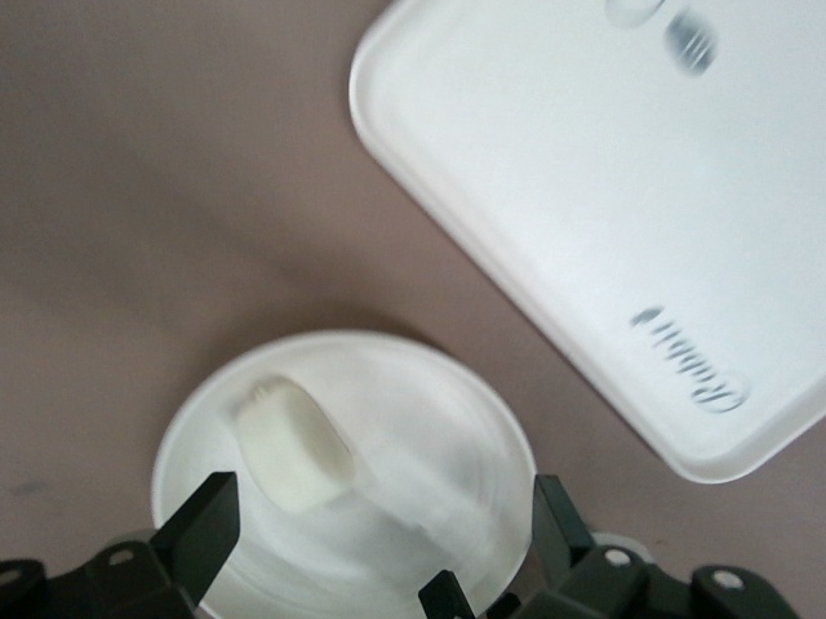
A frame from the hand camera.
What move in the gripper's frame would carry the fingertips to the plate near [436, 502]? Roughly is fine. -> 2 cm to the right; 6 cm down; 12 cm forward
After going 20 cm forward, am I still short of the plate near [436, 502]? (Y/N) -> N
